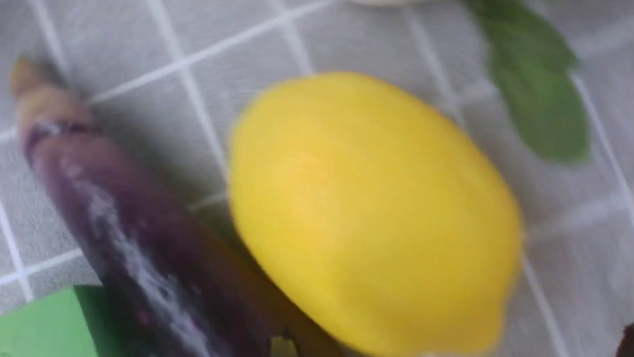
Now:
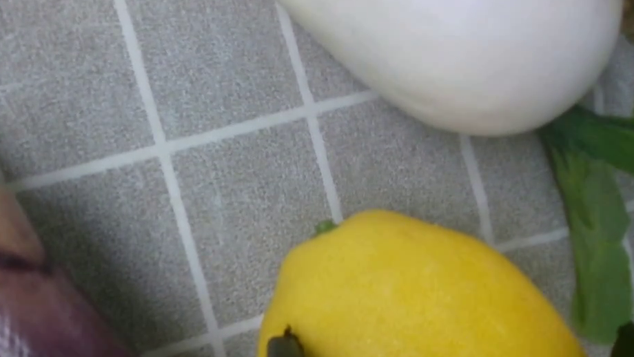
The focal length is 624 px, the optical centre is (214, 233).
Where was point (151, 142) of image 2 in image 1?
[174, 60]
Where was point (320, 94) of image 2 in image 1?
[294, 5]
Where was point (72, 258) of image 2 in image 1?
[126, 144]
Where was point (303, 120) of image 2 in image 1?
[281, 25]
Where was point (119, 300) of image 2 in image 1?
[160, 169]
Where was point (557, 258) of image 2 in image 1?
[510, 101]
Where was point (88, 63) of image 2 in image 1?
[127, 15]
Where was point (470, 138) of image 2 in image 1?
[418, 18]
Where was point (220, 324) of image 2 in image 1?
hidden
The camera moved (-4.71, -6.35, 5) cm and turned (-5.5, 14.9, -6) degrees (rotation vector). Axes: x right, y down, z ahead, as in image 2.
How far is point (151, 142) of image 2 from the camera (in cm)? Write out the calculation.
In image 1: (174, 60)
Lens distortion: small
Corrected for the turn = (174, 60) rotated by (5.5, -14.9, 6) degrees = (24, -30)
Parallax in y = -30 - 142 = -172 px
Pixels from centre = -30 - 233 = -263 px
Depth = (focal length · move down - pixels from centre · move ahead) / parallax = (624 · (-6.35) - (-263) · 5) / (-172) = (-3962.4 - (-1315)) / (-172) = -2647.4 / (-172) = 15.4 cm
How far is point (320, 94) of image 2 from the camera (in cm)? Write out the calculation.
In image 1: (294, 5)
Lens distortion: small
Corrected for the turn = (294, 5) rotated by (5.5, -14.9, 6) degrees = (159, -63)
Parallax in x = 159 - 320 = -161 px
Pixels from centre = 159 - 214 = -55 px
Depth = (focal length · move right - pixels from centre · move ahead) / parallax = (624 · (-4.71) - (-55) · 5) / (-161) = (-2939.04 - (-275)) / (-161) = -2664.04 / (-161) = 16.5 cm
